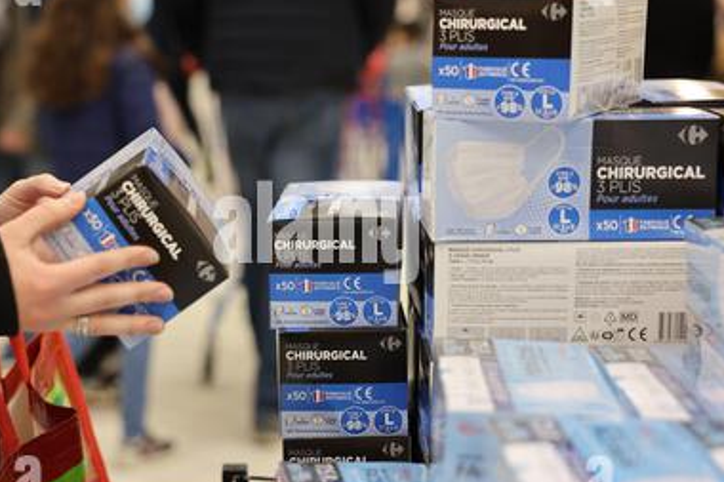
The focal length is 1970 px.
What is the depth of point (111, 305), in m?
1.151
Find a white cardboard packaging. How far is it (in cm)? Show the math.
Pixel: (557, 292)
Opposite edges: (425, 290), (686, 294)
Apparent size = sqrt((686 - 425)^2 + (294 - 290)^2) = 261 px
Actual size: about 17.5 cm
Depth = focal length * actual size / apparent size = 1970 * 17.5 / 261 = 132.1 cm
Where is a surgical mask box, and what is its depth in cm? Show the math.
Pixel: (570, 178)
Opposite edges: (425, 189), (715, 166)
Apparent size = sqrt((715 - 425)^2 + (189 - 166)^2) = 291 px
Actual size: about 19.3 cm
Depth = focal length * actual size / apparent size = 1970 * 19.3 / 291 = 130.7 cm
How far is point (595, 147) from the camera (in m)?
1.305
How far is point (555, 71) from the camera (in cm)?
126.8
